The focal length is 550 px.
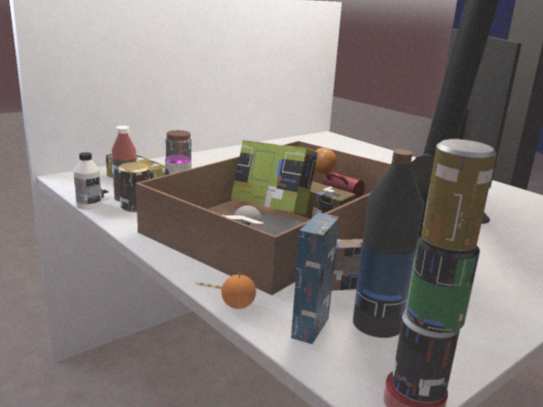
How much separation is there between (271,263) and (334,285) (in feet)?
0.452

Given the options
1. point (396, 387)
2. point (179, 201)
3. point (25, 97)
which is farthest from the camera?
point (25, 97)

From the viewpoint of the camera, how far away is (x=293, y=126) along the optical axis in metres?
2.184

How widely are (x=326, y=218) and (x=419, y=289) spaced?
9.52 inches

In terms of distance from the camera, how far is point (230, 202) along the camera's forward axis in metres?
1.463

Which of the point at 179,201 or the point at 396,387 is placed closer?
the point at 396,387

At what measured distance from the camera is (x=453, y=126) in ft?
3.671

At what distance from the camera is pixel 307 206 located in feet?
4.532

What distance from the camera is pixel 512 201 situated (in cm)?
160.9

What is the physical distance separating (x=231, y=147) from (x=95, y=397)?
0.942 meters

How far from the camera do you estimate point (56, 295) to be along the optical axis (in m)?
1.735

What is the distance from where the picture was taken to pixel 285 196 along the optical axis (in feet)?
4.362

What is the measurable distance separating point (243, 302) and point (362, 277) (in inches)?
8.31

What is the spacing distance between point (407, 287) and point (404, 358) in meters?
0.203

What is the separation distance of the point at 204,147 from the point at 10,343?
950 millimetres

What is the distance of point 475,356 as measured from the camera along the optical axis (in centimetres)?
88.0

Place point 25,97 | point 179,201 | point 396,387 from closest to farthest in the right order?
point 396,387 → point 179,201 → point 25,97

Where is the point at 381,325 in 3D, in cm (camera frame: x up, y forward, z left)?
(-20.2, 90.7, -18.4)

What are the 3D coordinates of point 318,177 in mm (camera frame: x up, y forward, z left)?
(77, 1634, -140)

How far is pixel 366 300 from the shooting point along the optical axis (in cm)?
90.6

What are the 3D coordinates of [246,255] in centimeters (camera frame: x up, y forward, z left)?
(-9.8, 104.3, 4.7)

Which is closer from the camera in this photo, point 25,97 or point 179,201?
point 179,201

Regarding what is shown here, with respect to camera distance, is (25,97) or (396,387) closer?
(396,387)
